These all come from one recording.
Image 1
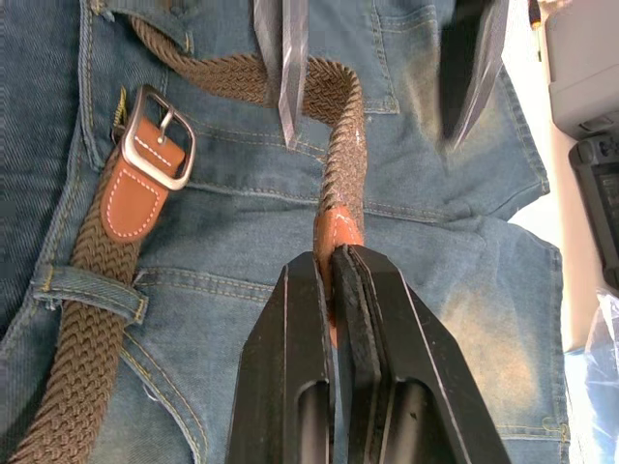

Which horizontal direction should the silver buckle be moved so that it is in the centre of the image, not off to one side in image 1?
Right
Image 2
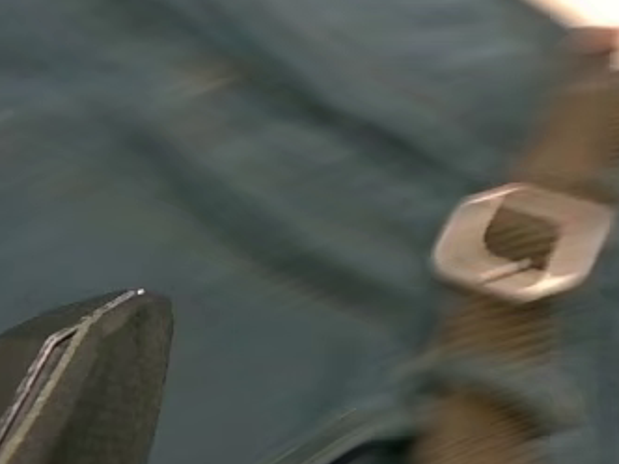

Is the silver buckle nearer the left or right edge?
Right
